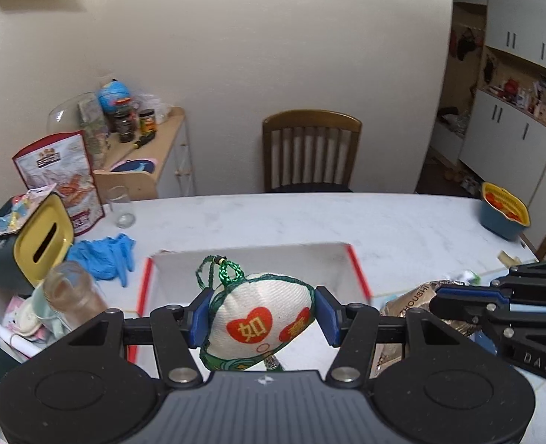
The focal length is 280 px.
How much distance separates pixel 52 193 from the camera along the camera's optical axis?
15.90 inches

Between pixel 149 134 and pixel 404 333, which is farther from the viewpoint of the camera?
pixel 149 134

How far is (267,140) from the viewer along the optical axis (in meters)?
1.126

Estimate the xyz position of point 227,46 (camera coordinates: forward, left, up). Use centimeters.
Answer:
(94.9, 17.8, 71.0)

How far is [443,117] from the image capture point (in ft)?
8.325

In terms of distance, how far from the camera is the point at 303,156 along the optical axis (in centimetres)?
126.5

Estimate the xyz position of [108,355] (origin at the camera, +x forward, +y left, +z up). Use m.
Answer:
(0.059, 0.044, -0.036)

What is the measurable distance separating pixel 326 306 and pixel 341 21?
48.52 inches

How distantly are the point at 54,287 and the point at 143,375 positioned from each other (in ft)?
0.821

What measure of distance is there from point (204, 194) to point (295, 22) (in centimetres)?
93.0

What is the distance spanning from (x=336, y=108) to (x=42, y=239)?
1.218 metres

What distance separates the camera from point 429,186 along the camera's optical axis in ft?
7.503

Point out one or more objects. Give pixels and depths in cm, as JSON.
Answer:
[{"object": "wooden chair", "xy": [310, 150], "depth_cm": 126.3}, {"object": "white cloth pouch", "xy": [258, 321], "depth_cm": 12.0}, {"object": "open box", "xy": [342, 265], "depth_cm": 39.7}, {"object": "snack bag", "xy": [60, 187], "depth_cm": 44.7}, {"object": "white marble table", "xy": [305, 221], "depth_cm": 58.9}]

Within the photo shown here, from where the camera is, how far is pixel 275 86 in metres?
1.093

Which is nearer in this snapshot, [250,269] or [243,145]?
[250,269]

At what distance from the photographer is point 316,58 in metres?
1.029

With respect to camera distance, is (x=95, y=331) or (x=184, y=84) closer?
(x=95, y=331)

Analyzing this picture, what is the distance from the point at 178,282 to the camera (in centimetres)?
38.2
